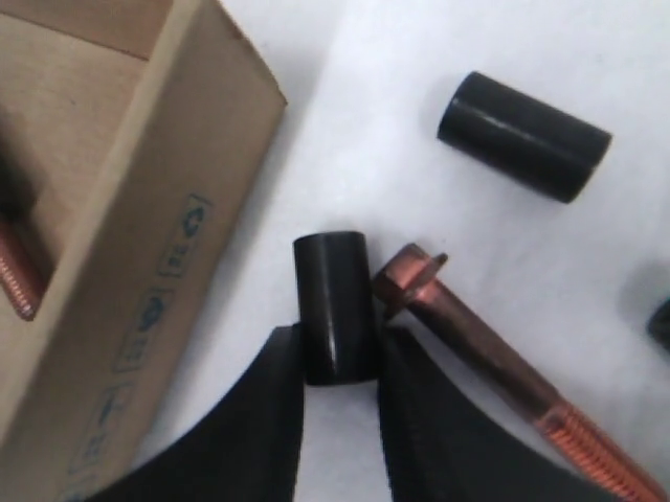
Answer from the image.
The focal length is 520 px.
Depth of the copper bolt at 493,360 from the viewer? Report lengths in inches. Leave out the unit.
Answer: 4.1
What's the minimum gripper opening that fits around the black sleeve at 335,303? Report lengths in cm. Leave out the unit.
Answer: 1.6
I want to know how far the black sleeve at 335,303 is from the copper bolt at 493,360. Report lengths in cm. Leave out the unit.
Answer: 3.4
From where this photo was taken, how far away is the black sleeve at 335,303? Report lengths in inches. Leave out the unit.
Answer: 4.3
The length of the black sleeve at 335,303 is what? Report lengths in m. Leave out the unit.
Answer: 0.031
